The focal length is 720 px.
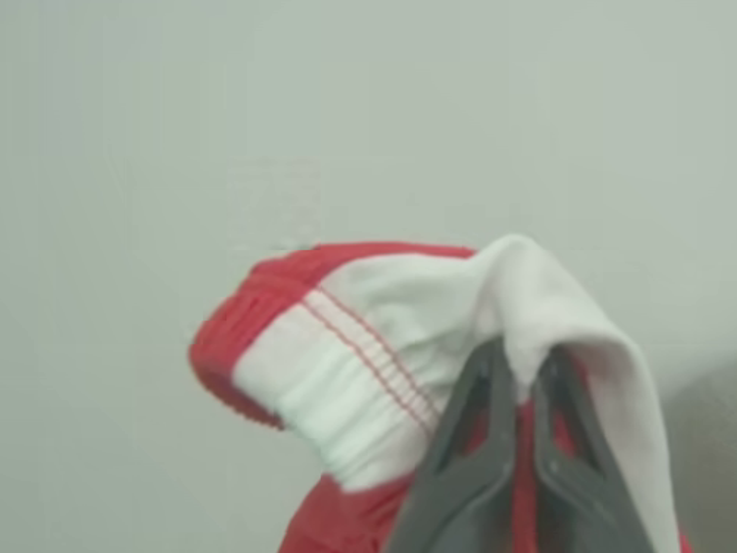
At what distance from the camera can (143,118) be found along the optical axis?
1.545 feet

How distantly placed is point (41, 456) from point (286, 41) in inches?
12.84

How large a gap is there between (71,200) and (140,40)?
0.105 meters

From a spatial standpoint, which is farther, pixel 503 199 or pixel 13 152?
pixel 503 199

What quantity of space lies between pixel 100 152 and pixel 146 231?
0.180ft

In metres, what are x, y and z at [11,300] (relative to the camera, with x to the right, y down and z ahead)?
(-0.217, 0.017, 0.489)

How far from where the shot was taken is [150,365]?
1.736 feet

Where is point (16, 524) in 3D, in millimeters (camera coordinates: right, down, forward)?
(-247, 178, 544)

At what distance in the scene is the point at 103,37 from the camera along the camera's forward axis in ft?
1.478

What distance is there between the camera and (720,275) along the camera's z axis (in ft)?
2.124

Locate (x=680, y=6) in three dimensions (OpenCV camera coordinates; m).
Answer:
(0.240, -0.211, 0.537)

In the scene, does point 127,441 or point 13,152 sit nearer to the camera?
point 13,152

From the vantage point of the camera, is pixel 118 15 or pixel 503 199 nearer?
pixel 118 15

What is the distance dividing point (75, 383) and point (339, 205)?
0.700 feet

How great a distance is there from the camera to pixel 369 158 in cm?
51.7

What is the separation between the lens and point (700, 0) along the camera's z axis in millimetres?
537

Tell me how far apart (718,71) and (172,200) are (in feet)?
1.423

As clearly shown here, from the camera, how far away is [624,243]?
1.981 ft

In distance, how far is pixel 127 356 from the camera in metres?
0.522

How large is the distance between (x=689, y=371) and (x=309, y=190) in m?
0.428

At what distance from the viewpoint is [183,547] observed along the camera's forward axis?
59.3cm
